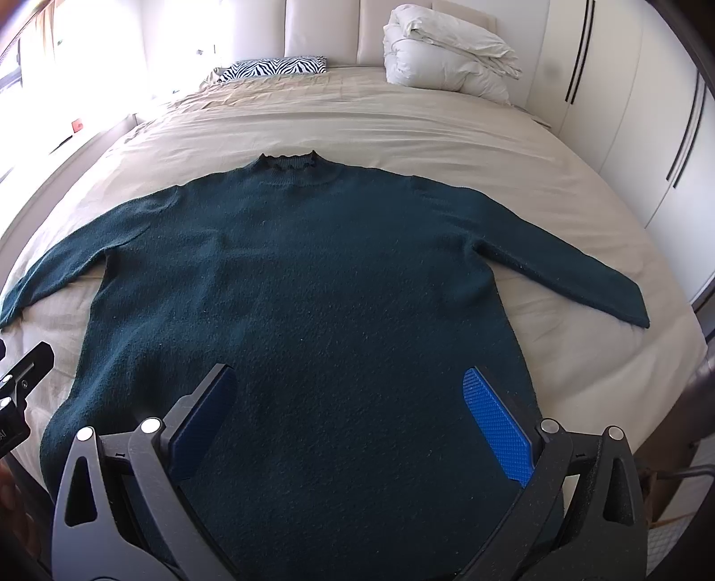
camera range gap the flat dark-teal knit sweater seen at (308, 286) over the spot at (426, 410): 8.4 cm.
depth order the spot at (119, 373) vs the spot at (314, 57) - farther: The spot at (314, 57).
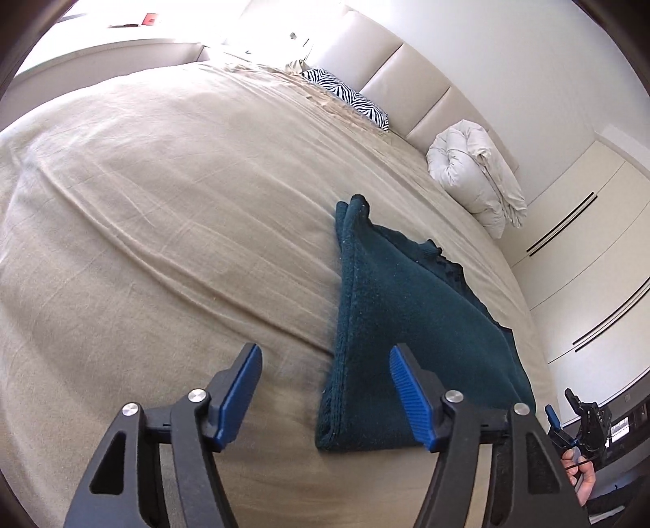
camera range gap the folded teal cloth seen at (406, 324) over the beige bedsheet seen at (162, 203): 8.0 cm.
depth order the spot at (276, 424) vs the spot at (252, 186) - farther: The spot at (252, 186).
